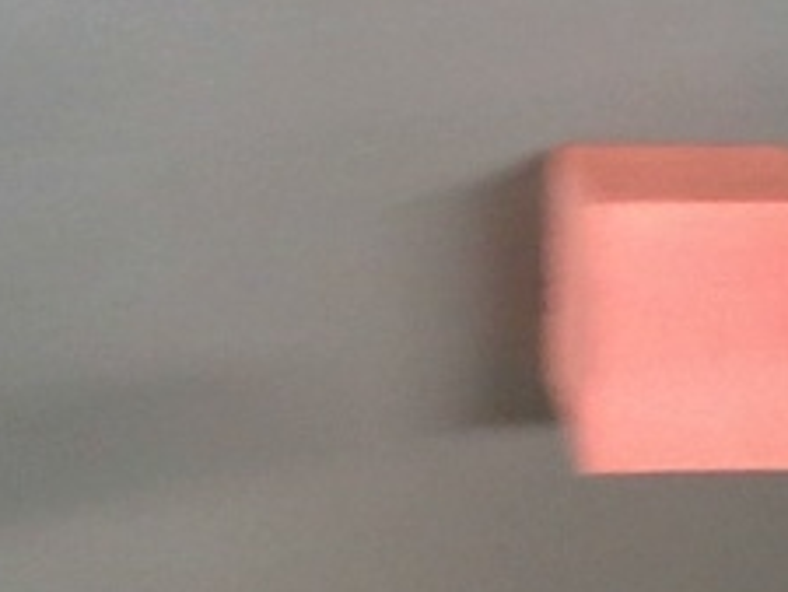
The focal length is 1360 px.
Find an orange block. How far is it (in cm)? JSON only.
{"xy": [705, 306], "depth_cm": 29.3}
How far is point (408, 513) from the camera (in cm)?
36.7
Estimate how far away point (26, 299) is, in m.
0.346
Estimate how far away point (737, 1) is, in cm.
33.4
